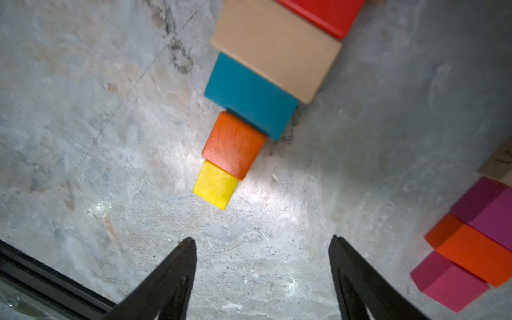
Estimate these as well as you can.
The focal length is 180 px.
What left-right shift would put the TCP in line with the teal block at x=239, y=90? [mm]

Maybe 13 millimetres to the left.

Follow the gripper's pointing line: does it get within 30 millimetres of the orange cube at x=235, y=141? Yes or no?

no

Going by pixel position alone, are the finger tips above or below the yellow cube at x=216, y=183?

The finger tips appear below the yellow cube at x=216, y=183 in the camera image.

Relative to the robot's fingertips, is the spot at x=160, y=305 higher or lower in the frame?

The spot at x=160, y=305 is lower in the frame.

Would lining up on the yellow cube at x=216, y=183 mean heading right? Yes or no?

no

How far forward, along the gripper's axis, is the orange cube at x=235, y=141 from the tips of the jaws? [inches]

That'd be 1.5 inches.

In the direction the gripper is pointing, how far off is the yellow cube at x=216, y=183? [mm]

39 millimetres or so.

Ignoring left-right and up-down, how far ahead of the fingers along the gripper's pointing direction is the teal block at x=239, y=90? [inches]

Estimated 1.8 inches.

